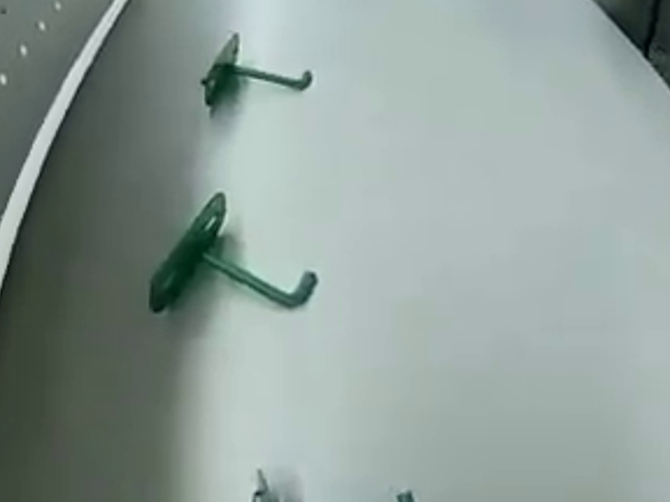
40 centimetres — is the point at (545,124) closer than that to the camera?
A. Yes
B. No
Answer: A. Yes
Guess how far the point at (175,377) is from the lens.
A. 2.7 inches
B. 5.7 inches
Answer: B. 5.7 inches
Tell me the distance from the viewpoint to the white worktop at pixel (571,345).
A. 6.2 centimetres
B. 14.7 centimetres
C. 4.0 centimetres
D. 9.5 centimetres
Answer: B. 14.7 centimetres
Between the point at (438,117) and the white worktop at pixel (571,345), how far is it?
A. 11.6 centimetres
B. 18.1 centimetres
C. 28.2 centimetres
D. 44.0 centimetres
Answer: A. 11.6 centimetres
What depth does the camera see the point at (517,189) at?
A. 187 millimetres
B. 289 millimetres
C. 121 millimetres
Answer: A. 187 millimetres
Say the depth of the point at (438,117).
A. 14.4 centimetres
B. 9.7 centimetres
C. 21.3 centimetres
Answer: C. 21.3 centimetres
